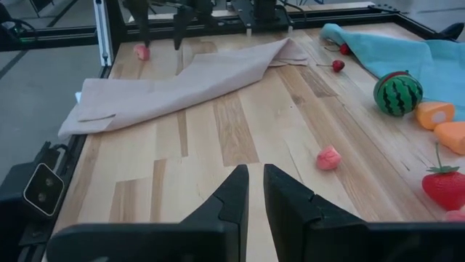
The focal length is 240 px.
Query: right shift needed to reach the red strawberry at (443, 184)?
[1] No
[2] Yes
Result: 2
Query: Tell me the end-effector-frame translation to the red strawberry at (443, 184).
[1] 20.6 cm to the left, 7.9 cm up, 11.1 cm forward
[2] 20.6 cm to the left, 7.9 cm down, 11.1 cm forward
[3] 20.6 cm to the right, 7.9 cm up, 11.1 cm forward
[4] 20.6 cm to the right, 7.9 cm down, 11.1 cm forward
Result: 4
